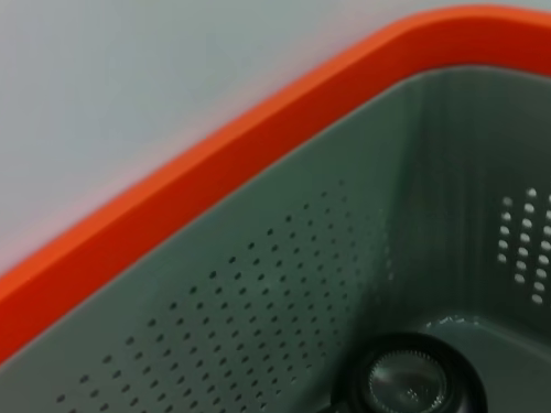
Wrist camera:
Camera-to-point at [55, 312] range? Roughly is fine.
Approx. 220 millimetres
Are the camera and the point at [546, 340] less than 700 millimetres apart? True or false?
True
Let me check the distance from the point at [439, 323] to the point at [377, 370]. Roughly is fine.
Approx. 71 millimetres
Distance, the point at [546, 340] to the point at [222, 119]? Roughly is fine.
Approx. 220 millimetres
